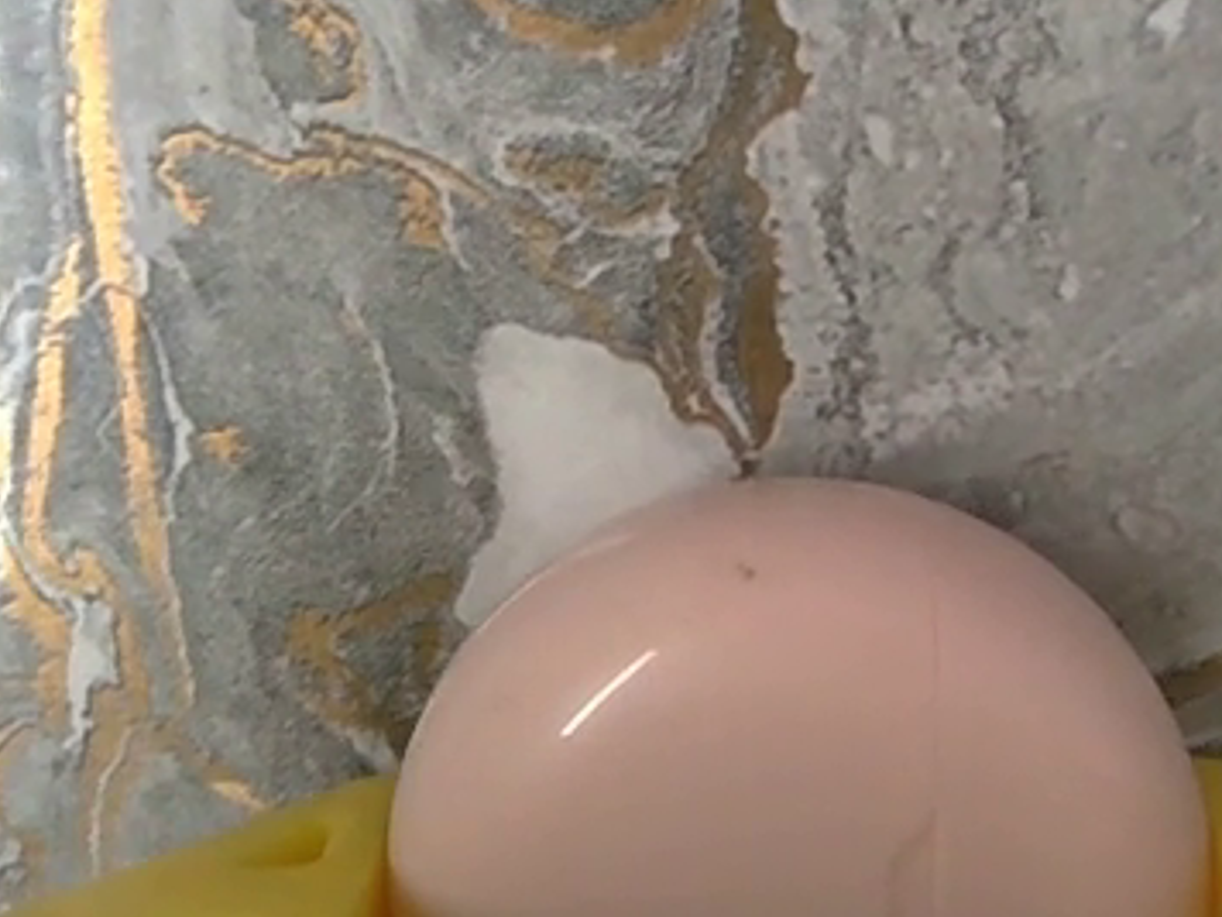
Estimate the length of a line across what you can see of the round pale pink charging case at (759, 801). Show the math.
Physical size ~ 4.6 cm
Endpoints: (396, 801), (1199, 801)
Apparent size = 1199 - 396 = 803 px
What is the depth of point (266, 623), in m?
0.092
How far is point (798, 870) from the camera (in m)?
0.071
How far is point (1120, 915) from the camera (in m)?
0.071
